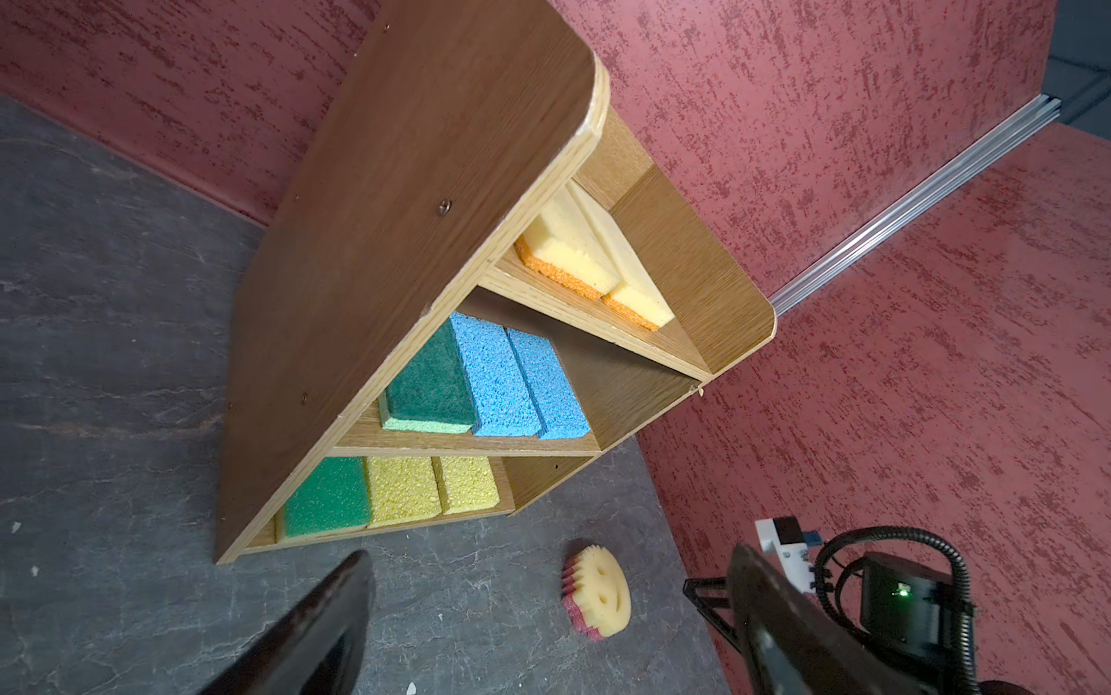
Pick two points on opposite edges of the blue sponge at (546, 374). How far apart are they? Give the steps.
Actual size ≈ 12.2 cm
Edge pixels: (534, 335), (566, 437)
Apparent size = √((566 − 534)² + (437 − 335)²) = 107 px
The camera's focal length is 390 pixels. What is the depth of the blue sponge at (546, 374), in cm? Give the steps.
Depth = focal length × actual size ÷ apparent size = 390 × 12.2 ÷ 107 = 44.5 cm
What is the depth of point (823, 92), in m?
0.572
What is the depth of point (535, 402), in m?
0.394
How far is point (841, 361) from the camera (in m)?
0.778
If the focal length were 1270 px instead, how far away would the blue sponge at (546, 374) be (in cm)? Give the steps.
Depth = focal length × actual size ÷ apparent size = 1270 × 12.2 ÷ 107 = 144.8 cm
